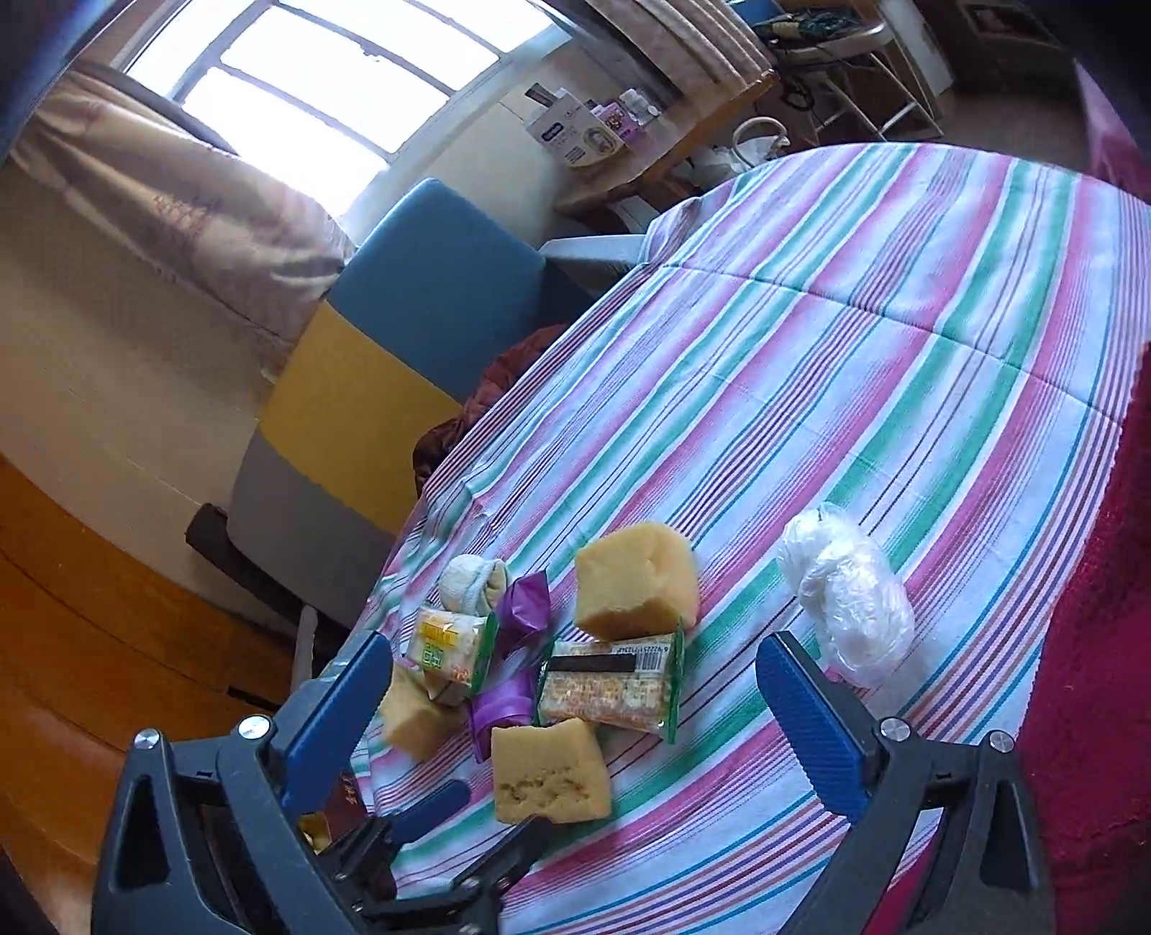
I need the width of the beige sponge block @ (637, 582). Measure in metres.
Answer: The real-world width of the beige sponge block @ (637, 582) is close to 0.068 metres.
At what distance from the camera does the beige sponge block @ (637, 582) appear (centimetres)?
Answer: In camera coordinates, the beige sponge block @ (637, 582) has a depth of 22.1 centimetres.
